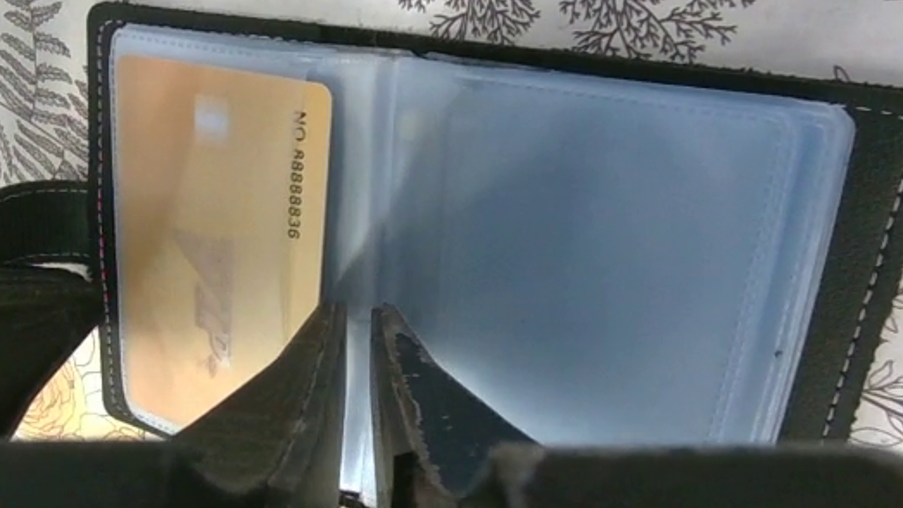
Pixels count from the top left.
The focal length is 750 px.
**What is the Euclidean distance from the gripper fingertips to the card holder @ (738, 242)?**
2.8 inches

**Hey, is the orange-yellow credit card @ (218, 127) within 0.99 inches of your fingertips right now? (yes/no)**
no

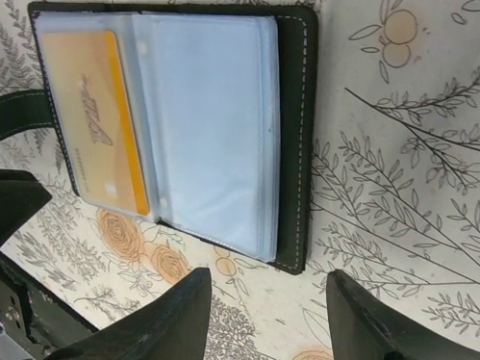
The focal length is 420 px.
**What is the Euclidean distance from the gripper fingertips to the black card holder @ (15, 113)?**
6.7 inches

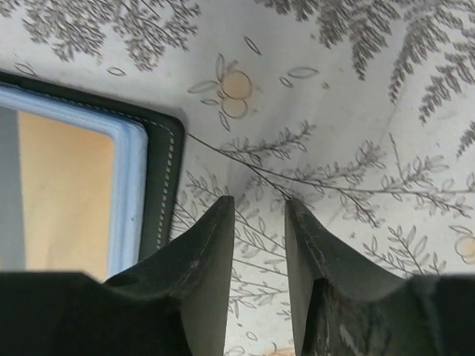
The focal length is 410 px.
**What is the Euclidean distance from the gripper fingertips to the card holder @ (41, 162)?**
3.1 inches

